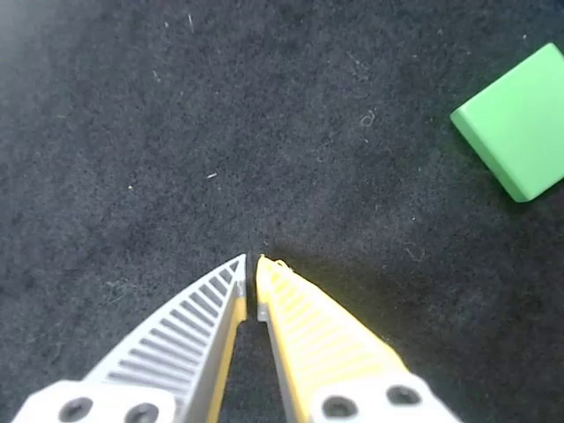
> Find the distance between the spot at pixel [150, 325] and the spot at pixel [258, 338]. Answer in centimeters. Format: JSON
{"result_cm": 4.7}
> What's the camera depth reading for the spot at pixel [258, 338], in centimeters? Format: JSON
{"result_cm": 13.1}
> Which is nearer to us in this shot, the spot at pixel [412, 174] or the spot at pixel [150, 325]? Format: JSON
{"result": "spot at pixel [150, 325]"}
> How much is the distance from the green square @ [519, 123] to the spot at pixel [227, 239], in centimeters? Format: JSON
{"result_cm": 9.6}
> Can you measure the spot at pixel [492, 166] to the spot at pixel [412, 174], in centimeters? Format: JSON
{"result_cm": 2.3}
